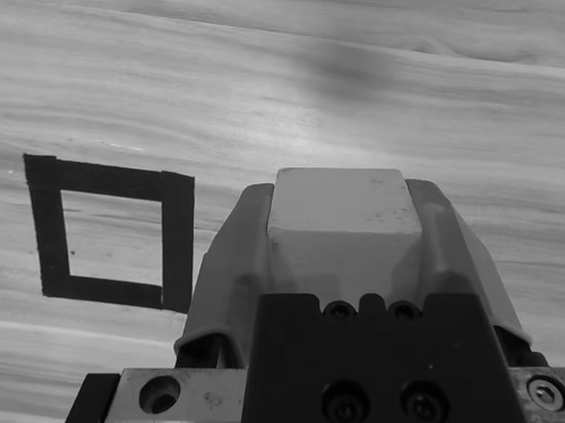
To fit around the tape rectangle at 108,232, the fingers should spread 100 mm.
